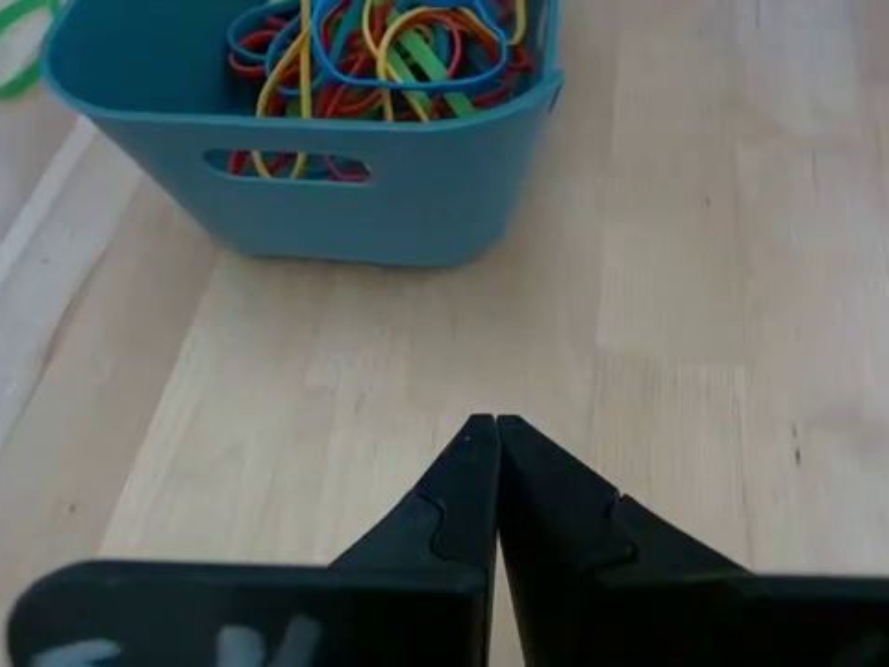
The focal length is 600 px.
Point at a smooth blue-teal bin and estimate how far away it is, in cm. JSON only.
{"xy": [134, 52], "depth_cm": 19.6}
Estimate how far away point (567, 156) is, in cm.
23.6
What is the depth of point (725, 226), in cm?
21.5
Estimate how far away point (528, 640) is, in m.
0.08
